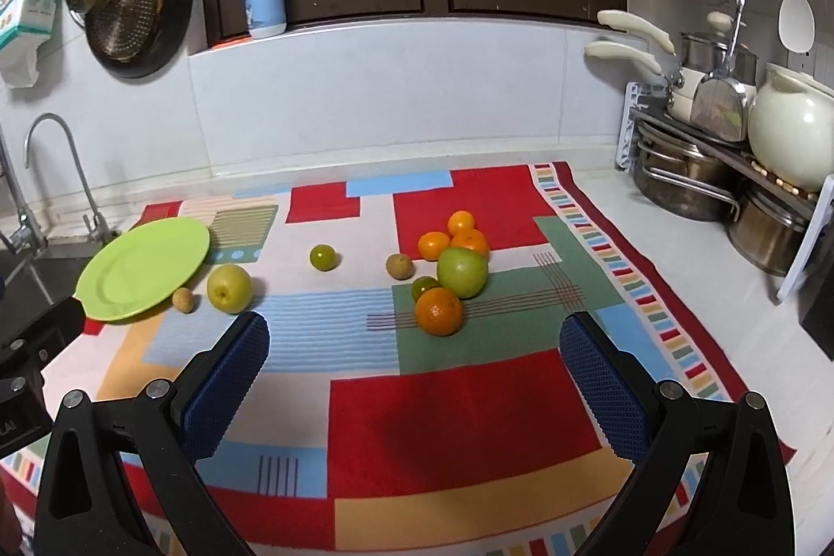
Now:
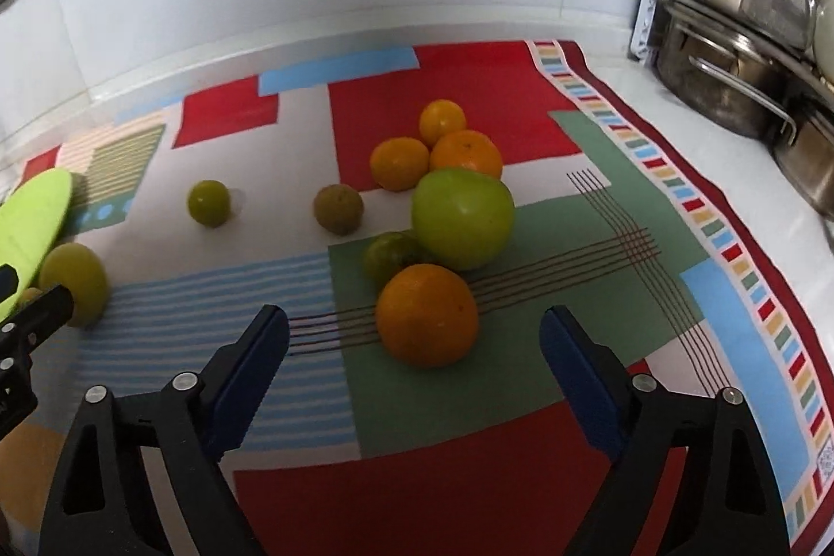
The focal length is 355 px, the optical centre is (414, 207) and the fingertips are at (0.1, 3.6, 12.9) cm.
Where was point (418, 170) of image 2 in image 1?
[442, 249]
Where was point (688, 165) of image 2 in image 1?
[630, 247]
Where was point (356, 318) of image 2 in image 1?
[405, 317]
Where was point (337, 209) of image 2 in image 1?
[399, 266]
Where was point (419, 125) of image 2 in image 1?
[447, 225]
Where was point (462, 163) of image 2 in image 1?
[465, 246]
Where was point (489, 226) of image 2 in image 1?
[472, 276]
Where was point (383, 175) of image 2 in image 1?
[424, 251]
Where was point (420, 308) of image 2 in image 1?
[434, 305]
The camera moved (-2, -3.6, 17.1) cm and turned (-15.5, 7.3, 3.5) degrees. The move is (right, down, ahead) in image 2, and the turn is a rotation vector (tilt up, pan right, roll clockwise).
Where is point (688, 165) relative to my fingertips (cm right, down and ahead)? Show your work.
Match in image 1: (630, 247)
Lens distortion: too large to triangulate
Estimated depth ≈ 23.8 cm
Right of the camera ≈ 23.7 cm
Down from the camera ≈ -3.6 cm
From the fingertips = (right, down, depth) - fingertips = (23.7, -3.6, 23.8) - (0.1, 3.6, 12.9) = (23.6, -7.2, 10.9) cm
Between the fingers? no
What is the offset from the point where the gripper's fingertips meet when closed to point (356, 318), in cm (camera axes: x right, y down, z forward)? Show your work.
Match in image 1: (405, 317)
Lens distortion: small
Corrected for the turn = (405, 317) rotated by (15.5, -7.3, -3.5) degrees = (364, 220)
Parallax in y = 220 - 318 = -98 px
Pixels from centre = 220 - 207 = 13 px
Depth = (focal length * move down - pixels from centre * move ahead) / parallax = (355 * (-3.6) - 13 * 17.1) / (-98) = (-1278 - 222.3) / (-98) = -1500.3 / (-98) = 15.3 cm
Right of the camera ≈ -2.6 cm
Down from the camera ≈ 5.0 cm
From the fingertips = (right, down, depth) - fingertips = (-2.6, 5.0, 15.3) - (0.1, 3.6, 12.9) = (-2.7, 1.4, 2.4) cm
Between the fingers? no
